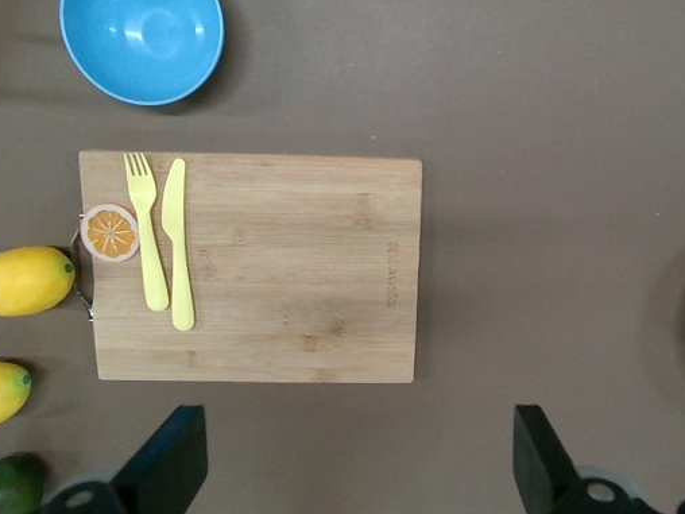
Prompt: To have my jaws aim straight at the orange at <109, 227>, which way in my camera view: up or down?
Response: Up.

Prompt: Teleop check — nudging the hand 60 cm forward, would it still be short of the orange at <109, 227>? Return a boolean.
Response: False

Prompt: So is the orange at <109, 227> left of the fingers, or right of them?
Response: Left.

